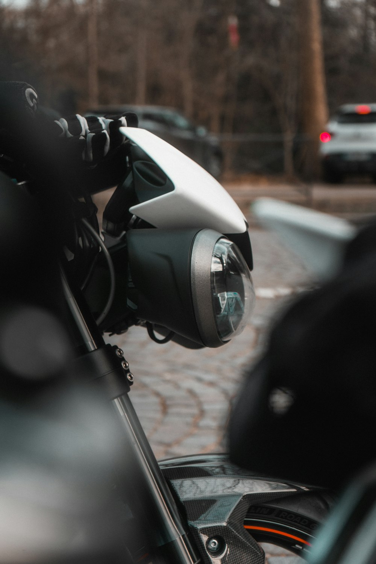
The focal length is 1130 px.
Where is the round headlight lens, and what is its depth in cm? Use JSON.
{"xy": [230, 290], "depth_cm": 188.9}
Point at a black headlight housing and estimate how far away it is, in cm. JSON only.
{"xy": [188, 284], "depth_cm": 182.6}
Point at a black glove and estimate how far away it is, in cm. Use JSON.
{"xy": [94, 133], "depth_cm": 187.7}
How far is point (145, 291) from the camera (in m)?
1.89
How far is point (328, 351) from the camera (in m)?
1.46
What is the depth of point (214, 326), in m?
1.85
